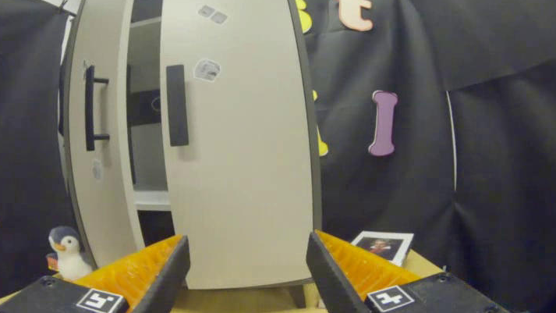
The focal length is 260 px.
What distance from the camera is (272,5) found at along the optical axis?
1.291 feet

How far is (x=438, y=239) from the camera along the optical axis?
986 mm

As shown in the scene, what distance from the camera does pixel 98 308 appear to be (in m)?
0.053

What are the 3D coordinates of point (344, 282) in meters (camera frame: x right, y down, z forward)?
(0.030, 0.062, 0.093)

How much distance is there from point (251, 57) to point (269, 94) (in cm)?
8.1

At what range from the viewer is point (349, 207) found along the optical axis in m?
0.998

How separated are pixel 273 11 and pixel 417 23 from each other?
3.058 feet

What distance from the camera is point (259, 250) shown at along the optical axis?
16.75 inches

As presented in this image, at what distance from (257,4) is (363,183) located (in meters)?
0.839

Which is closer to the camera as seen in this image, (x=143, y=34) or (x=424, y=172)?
(x=143, y=34)

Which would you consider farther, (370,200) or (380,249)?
(370,200)

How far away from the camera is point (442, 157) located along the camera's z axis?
95.2cm

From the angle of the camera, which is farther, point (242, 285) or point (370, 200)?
point (370, 200)

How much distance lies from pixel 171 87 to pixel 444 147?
1.098 meters

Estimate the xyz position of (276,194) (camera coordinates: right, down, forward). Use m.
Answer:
(-0.002, 0.075, 0.425)

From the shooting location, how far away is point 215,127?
1.285ft

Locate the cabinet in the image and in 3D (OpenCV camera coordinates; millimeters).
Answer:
[192,111], at (-138, -83, 380)

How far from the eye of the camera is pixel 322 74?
2.985 ft
